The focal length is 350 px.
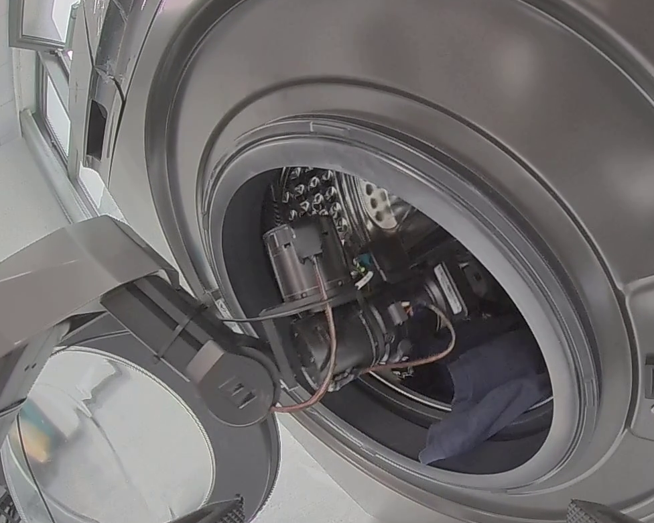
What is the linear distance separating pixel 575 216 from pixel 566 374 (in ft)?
0.246

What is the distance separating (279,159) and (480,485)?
0.942ft

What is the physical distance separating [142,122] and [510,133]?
264mm

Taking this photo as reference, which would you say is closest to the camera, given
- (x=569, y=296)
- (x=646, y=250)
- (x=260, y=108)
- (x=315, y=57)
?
(x=646, y=250)

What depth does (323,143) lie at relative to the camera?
0.158 metres

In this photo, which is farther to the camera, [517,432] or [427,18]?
[517,432]

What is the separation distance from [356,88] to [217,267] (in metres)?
0.223

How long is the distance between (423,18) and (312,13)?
0.159 feet

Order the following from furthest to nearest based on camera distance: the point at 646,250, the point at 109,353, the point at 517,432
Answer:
1. the point at 109,353
2. the point at 517,432
3. the point at 646,250

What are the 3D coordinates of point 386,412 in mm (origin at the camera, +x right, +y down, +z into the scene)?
(65, 170, 364)

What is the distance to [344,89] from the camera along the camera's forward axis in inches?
5.59

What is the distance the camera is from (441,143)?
126mm

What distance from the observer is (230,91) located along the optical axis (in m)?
0.188

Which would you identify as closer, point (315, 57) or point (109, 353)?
point (315, 57)

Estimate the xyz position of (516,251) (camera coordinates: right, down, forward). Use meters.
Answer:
(0.071, -0.006, 0.119)

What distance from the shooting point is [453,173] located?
123 mm

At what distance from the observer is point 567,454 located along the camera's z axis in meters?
0.149

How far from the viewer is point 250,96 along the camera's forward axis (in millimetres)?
181

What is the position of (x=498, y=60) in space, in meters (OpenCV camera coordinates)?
(0.049, -0.065, 0.093)

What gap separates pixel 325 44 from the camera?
13.4cm

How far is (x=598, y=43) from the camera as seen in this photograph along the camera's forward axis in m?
0.069

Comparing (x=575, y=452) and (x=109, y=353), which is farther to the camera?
(x=109, y=353)

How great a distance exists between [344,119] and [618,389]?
0.571ft
